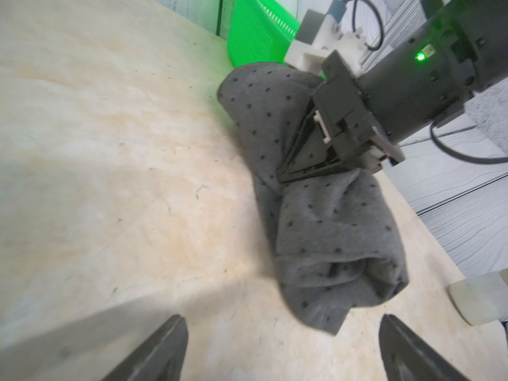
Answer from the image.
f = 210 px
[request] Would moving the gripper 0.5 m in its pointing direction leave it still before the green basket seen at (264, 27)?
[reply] No.
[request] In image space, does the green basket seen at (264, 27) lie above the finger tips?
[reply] Yes.
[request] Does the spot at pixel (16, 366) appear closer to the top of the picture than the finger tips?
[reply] No.
